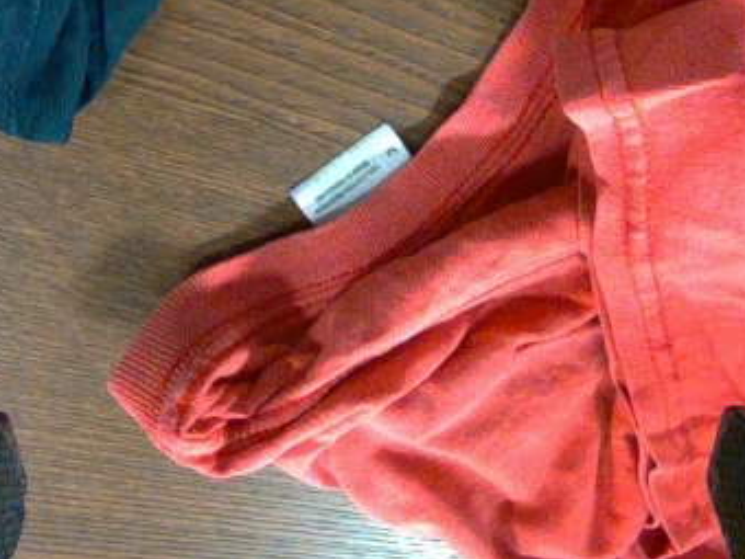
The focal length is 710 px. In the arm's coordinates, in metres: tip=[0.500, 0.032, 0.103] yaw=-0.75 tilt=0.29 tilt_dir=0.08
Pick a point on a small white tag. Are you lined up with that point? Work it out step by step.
Small white tag: pixel (362, 165)
Going straight down, the gripper lands at: (296, 227)
Gap right in the picture ≈ 0.019 m
Gap up in the picture ≈ 0.016 m
Picture right, in the arm's axes = (cos(yaw), sin(yaw)) = (cos(-0.75), sin(-0.75)) = (0.732, -0.682)
Picture up, in the arm's axes = (-sin(yaw), cos(yaw)) = (0.682, 0.732)
Move = gap right · picture right + gap up · picture up = 0.019 · (0.732, -0.682) + 0.016 · (0.682, 0.732) = (0.025, -0.001) m
Target = tip + move = (0.500, 0.032) + (0.025, -0.001) = (0.525, 0.031) m
Length of the move = √(0.025² + (-0.001)²) = 0.025 m
Lined up (within 0.02 m)? 0.025 ≥ 0.02, so no
